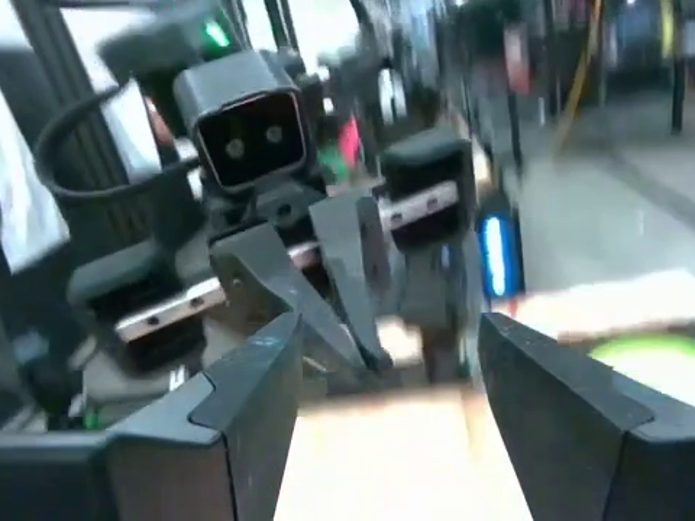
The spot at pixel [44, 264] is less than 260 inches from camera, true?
yes

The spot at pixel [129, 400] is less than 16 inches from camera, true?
no

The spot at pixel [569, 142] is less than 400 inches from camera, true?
yes

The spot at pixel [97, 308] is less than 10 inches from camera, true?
yes

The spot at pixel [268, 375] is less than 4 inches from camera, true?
yes

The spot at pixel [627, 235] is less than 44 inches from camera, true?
no

